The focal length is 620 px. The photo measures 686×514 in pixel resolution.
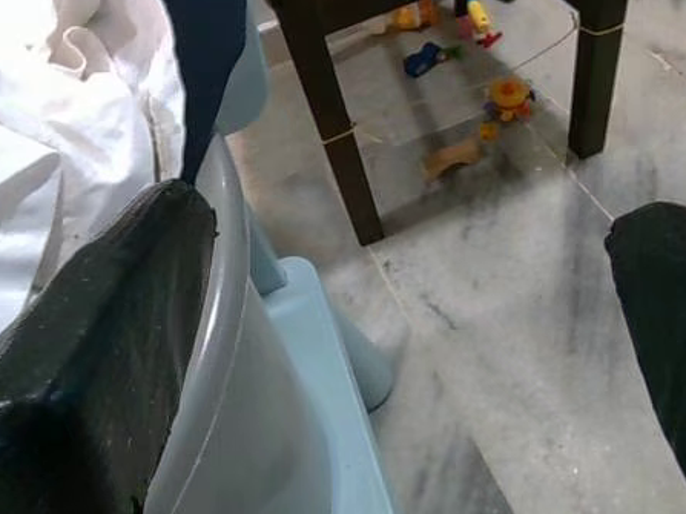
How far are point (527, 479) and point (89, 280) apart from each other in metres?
0.706

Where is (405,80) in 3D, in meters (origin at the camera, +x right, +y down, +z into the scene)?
(0.110, -0.306, 1.048)

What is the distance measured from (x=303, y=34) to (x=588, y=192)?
0.494 m

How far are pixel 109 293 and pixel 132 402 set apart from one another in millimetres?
12

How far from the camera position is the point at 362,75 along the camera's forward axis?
107.8 cm

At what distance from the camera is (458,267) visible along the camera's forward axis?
0.848 m

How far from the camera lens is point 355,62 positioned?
1.102m

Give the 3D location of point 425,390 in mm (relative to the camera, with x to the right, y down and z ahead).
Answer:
(103, 164, 771)

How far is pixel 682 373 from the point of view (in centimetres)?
8.1

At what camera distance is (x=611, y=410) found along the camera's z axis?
0.708 meters

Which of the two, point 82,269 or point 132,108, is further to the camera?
point 132,108

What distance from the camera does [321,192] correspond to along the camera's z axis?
3.160 feet

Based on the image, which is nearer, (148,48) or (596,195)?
(148,48)

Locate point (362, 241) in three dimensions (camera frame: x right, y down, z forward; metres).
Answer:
(0.030, -0.023, 0.894)

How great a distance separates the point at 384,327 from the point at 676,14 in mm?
737

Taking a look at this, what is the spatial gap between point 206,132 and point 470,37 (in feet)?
3.128

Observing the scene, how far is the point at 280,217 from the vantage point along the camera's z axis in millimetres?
955

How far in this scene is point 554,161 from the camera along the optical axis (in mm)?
901

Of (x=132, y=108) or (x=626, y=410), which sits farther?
(x=626, y=410)

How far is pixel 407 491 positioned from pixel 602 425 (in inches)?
9.17

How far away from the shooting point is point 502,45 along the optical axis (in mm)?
1046

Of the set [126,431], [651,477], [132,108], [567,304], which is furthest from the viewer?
[567,304]

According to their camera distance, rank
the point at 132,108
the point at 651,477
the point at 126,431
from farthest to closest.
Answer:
the point at 651,477
the point at 132,108
the point at 126,431
